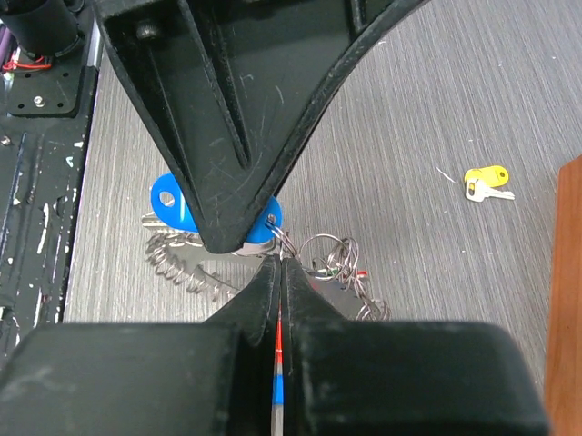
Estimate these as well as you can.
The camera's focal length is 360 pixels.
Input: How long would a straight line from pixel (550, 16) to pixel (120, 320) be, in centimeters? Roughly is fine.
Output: approx. 62 centimeters
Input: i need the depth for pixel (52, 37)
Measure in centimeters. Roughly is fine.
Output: approx. 38 centimeters
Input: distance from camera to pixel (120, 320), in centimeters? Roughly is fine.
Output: approx. 31 centimeters
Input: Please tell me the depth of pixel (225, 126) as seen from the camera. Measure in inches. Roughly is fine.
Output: approx. 4 inches
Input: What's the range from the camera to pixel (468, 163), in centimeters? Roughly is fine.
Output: approx. 38 centimeters
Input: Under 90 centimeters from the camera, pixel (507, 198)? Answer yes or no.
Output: yes
